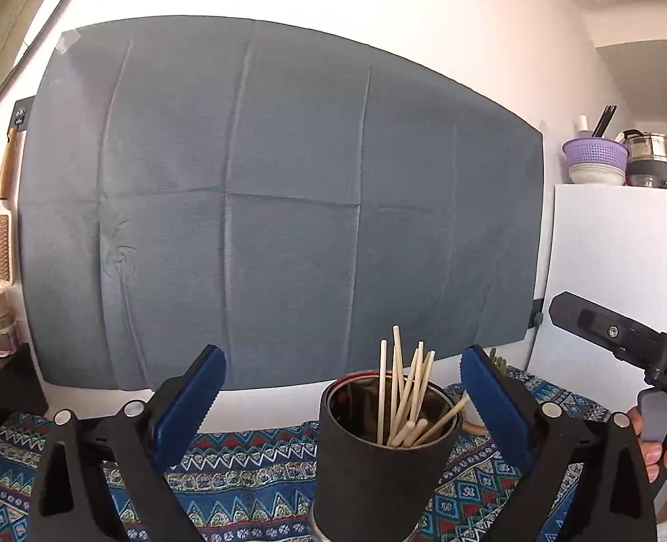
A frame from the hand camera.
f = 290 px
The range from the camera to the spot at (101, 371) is 343 mm.
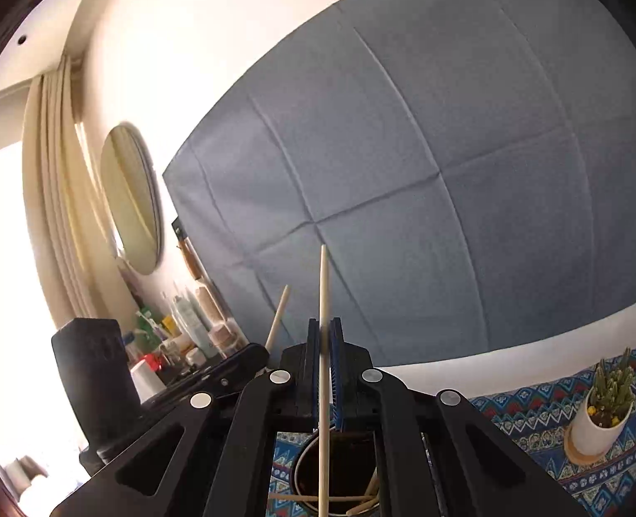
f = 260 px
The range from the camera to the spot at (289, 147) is 373 mm.
